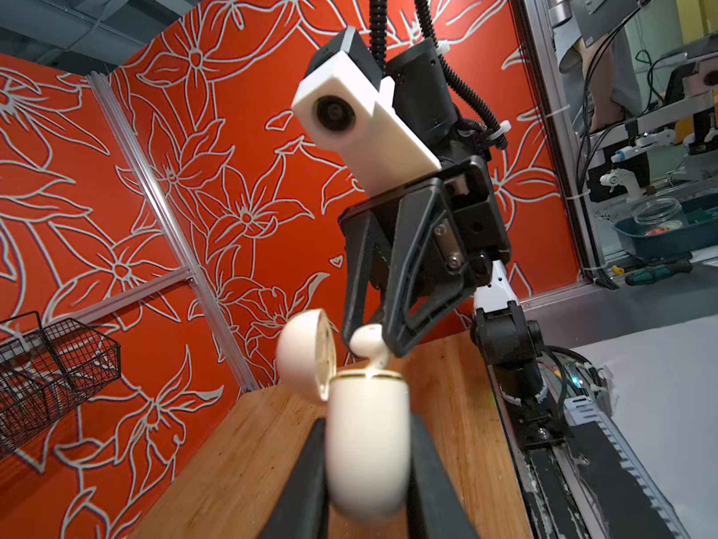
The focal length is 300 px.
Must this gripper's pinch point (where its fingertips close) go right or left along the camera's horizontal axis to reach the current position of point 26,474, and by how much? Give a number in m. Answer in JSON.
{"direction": "left", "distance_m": 0.557}

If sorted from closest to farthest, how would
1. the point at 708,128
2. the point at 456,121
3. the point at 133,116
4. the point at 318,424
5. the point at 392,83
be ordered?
1. the point at 318,424
2. the point at 392,83
3. the point at 456,121
4. the point at 133,116
5. the point at 708,128

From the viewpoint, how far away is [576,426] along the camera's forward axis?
1.347 ft

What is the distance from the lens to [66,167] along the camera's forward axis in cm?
69.9

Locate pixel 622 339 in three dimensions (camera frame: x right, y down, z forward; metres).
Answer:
(0.448, 0.110, 0.508)

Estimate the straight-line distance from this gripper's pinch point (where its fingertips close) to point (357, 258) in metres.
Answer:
0.087

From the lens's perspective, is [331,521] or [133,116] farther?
[133,116]

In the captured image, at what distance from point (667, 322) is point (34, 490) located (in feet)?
3.599

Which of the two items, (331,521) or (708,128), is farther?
(708,128)

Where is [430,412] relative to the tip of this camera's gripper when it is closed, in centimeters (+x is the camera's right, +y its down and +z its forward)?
(12.8, 19.0, 45.1)

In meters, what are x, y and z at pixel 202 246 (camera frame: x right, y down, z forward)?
(-0.470, -0.066, 0.918)

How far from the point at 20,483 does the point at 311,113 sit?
0.765 metres

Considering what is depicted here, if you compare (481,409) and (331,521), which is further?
(481,409)

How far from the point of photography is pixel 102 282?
0.707 meters

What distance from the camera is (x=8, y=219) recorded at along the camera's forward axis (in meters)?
0.583

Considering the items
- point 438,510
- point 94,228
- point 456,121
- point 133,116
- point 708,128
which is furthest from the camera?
point 708,128

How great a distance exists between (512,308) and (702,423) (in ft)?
0.751

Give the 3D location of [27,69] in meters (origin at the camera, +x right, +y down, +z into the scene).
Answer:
(-0.741, -0.417, 0.675)

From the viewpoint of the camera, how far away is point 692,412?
1.192 feet

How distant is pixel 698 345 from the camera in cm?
43.7

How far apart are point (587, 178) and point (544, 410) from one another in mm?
478

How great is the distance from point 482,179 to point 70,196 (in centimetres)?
90.0

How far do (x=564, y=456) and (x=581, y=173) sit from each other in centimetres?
53.2

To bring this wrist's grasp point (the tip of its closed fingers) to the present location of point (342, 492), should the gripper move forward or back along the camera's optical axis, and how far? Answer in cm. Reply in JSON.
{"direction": "back", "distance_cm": 2.7}

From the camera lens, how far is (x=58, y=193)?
66.9 cm

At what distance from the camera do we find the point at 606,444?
37.3cm

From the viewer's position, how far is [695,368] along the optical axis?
409 mm
